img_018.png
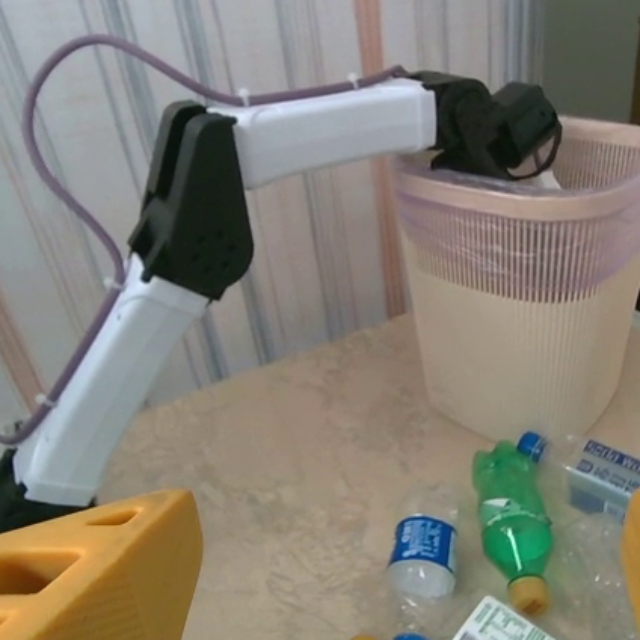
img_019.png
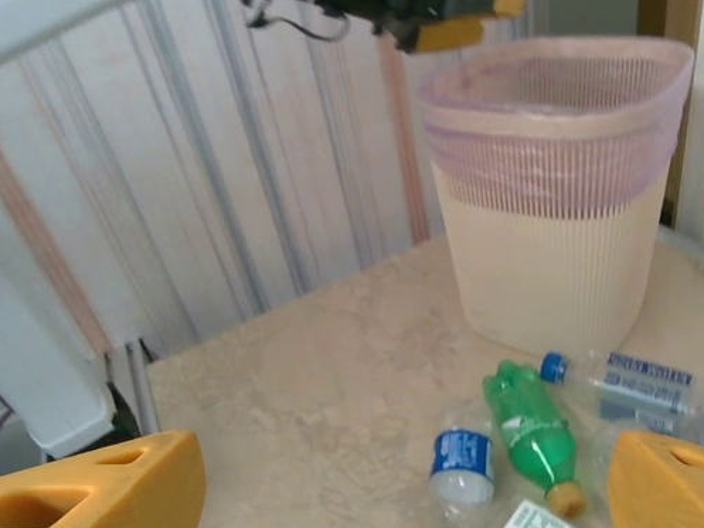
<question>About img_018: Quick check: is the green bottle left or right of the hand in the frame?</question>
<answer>Right</answer>
